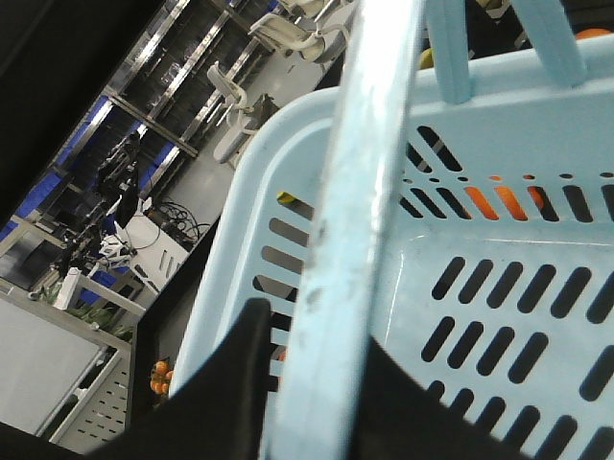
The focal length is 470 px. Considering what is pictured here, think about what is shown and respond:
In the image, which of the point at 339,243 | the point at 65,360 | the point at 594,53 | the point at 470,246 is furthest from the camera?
the point at 65,360

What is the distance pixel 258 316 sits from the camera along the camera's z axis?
10.3 cm

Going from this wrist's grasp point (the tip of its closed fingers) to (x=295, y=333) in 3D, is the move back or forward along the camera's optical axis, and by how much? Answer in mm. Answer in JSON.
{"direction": "back", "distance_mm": 44}

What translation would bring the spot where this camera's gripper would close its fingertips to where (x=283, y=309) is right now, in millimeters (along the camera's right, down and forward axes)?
(-9, 34, 182)

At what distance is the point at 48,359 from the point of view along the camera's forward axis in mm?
1402

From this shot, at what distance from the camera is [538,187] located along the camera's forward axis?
0.26 meters

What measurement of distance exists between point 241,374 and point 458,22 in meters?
0.14

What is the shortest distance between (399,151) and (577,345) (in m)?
0.24

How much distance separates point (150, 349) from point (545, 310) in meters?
1.37

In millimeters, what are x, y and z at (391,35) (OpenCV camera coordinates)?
(19, -34, 94)

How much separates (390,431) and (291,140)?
19.3 cm

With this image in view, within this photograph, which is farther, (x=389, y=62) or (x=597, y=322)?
(x=597, y=322)

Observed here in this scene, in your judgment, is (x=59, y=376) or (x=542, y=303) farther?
(x=59, y=376)

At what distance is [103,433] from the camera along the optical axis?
1487 mm

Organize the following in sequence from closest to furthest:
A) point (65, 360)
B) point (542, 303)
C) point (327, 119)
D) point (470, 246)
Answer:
point (327, 119)
point (542, 303)
point (470, 246)
point (65, 360)

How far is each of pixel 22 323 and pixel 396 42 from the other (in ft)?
4.99

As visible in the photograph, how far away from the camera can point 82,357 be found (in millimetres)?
1430

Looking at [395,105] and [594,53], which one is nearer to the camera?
[395,105]

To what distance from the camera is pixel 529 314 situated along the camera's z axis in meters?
0.28

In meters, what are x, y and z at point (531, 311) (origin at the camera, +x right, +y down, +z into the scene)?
(0.137, 0.060, 0.282)

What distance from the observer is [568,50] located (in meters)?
0.16

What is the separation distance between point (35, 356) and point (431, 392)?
1.41 m

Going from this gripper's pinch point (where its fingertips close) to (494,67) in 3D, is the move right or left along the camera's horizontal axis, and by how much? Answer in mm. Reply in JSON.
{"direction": "right", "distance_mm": 77}

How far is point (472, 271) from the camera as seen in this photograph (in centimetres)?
31.3

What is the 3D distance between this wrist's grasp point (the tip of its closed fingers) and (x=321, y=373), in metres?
0.05

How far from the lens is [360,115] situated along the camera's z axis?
3.45 inches

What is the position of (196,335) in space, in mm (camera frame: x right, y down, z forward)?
(-49, 61, 230)
